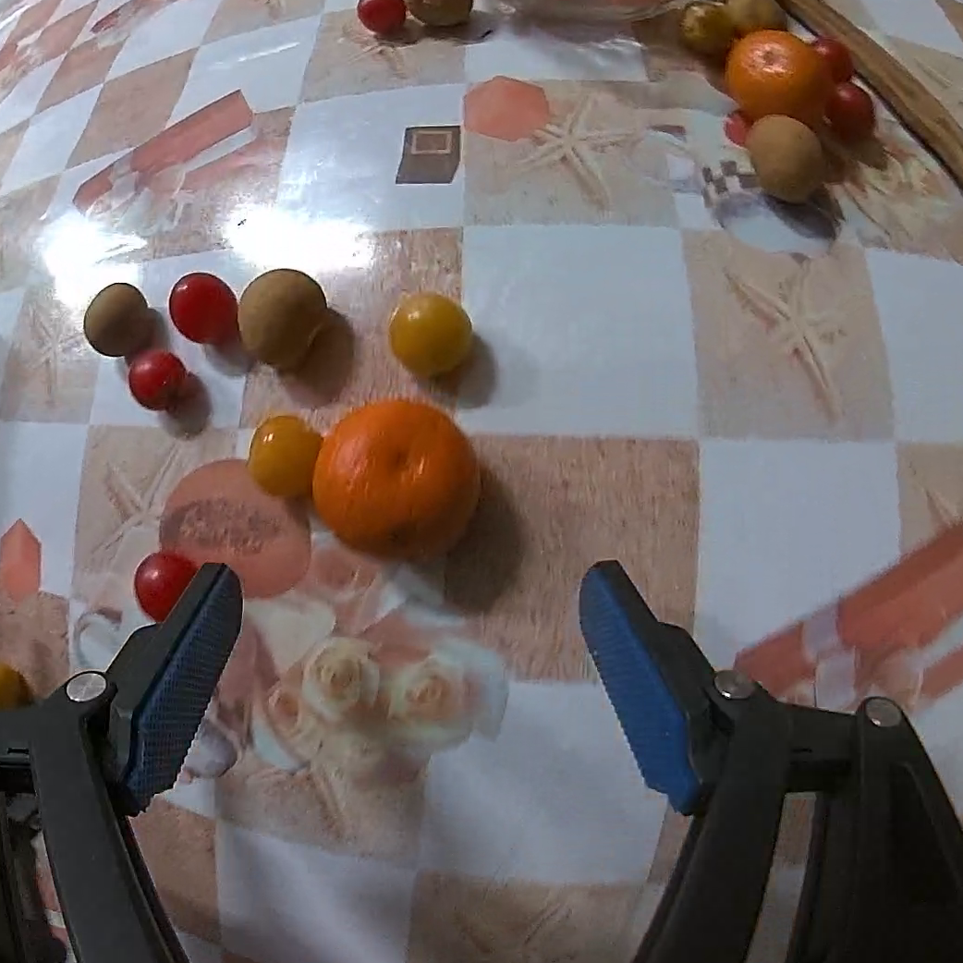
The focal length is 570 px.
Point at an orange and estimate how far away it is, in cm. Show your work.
Pixel: (397, 476)
Edges: (320, 449), (475, 511)
Size in pixels = √((475 − 320)² + (511 − 449)²) = 167 px
Physical size ≈ 3.8 cm
Distance = focal length × physical size ÷ size in pixels = 570 × 3.8 ÷ 167 = 13.0 cm
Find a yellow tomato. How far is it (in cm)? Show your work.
Pixel: (430, 333)
Edges: (398, 303), (463, 367)
Size in pixels = √((463 − 398)² + (367 − 303)²) = 91 px
Physical size ≈ 2.3 cm
Distance = focal length × physical size ÷ size in pixels = 570 × 2.3 ÷ 91 = 14.4 cm
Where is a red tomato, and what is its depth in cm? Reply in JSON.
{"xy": [164, 582], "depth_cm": 14.3}
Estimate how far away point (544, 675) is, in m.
0.13
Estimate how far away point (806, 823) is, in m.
0.10
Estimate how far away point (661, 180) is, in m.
0.15
